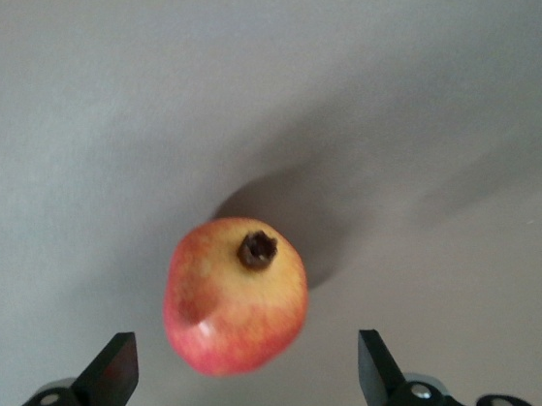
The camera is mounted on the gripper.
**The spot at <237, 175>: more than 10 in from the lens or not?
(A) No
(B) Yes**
(A)

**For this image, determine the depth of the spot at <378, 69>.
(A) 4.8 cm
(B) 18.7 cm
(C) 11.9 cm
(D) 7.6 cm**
(B)

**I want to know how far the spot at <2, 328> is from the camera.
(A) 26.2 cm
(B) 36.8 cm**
(A)

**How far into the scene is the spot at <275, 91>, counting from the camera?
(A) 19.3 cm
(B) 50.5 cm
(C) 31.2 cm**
(A)

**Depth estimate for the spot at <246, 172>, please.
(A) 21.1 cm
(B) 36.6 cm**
(A)

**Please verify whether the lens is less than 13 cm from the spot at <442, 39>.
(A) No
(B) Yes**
(A)

